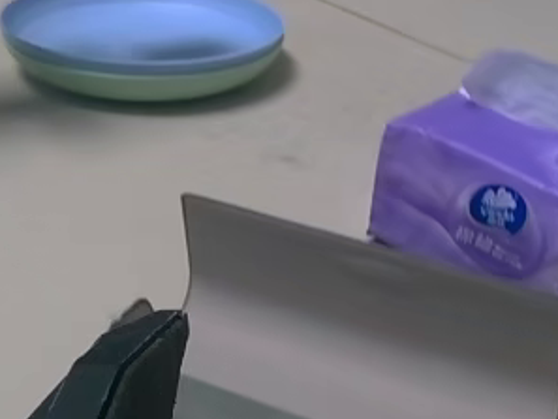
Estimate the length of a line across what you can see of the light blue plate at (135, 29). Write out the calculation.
Actual span ≈ 19.4 cm
Opposite edges: (2, 29), (282, 29)
Span in the image = 282 - 2 = 280 px
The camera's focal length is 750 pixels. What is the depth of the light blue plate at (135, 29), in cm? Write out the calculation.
Depth = focal length · actual span / span in the image = 750 · 19.4 / 280 = 52.0 cm
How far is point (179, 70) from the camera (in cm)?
45.2
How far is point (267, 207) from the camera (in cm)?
38.6
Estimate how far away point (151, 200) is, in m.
0.384
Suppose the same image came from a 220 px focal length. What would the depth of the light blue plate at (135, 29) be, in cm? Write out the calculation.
Depth = focal length · actual span / span in the image = 220 · 19.4 / 280 = 15.2 cm
